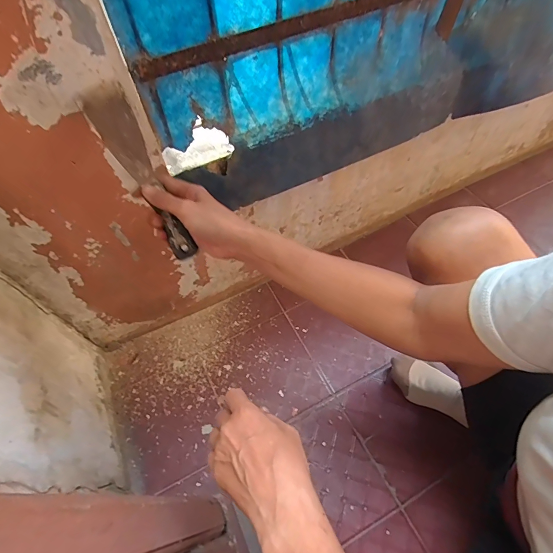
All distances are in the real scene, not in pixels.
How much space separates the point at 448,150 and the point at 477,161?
0.549ft

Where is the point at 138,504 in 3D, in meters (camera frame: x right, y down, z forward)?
(-0.099, 0.162, 0.249)

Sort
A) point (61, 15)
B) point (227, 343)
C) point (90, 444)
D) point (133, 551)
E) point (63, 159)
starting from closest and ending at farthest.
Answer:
point (133, 551) → point (61, 15) → point (63, 159) → point (90, 444) → point (227, 343)

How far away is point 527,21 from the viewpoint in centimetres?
58.9

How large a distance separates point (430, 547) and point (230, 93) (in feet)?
2.387

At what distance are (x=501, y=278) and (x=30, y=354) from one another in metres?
0.544

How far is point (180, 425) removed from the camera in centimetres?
65.4

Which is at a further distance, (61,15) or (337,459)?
(337,459)

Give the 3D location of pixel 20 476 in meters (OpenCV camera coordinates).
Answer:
(-0.256, 0.201, 0.350)

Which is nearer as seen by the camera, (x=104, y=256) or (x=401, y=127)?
(x=104, y=256)

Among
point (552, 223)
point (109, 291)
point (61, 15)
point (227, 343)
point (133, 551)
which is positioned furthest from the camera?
point (552, 223)

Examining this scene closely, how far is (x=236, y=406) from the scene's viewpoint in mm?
322

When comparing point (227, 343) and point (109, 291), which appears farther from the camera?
point (227, 343)

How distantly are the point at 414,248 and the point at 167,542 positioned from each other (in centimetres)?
36.0

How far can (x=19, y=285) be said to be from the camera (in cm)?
50.5

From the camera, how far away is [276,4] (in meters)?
0.403

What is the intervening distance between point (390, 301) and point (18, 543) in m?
0.329

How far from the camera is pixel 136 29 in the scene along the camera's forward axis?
0.355m

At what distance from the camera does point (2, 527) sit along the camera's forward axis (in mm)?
129

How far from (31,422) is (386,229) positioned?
78.7 cm

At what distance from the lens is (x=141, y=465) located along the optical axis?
2.036ft

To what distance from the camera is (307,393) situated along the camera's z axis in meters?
0.679

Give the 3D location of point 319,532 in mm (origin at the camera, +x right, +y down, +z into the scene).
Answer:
(29, 171, 234)
